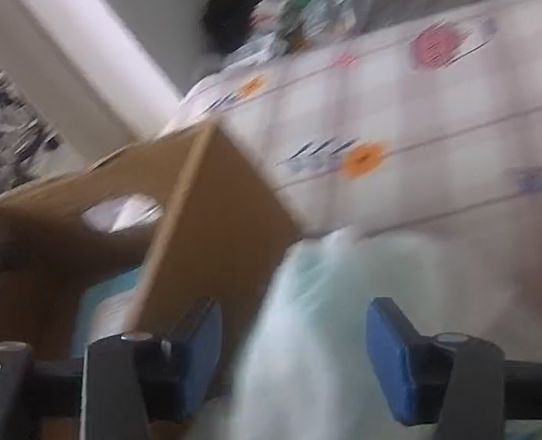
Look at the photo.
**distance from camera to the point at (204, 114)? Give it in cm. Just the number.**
65.7

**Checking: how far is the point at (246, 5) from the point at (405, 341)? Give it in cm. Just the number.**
181.9

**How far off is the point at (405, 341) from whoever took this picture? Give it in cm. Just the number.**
10.4

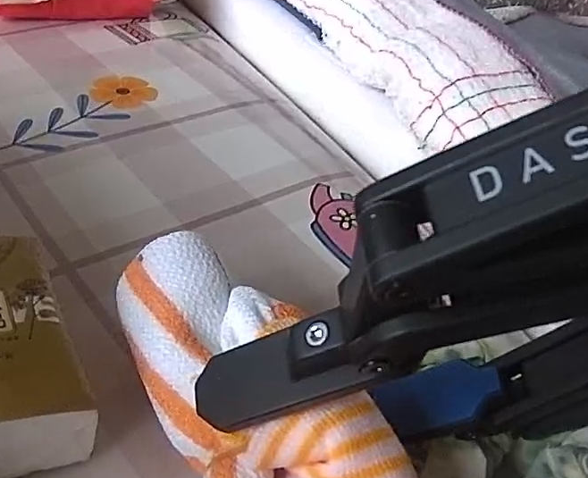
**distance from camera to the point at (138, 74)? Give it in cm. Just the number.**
39.8

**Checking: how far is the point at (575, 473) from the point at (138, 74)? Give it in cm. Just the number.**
33.0

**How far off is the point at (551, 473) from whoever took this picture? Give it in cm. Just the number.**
18.2

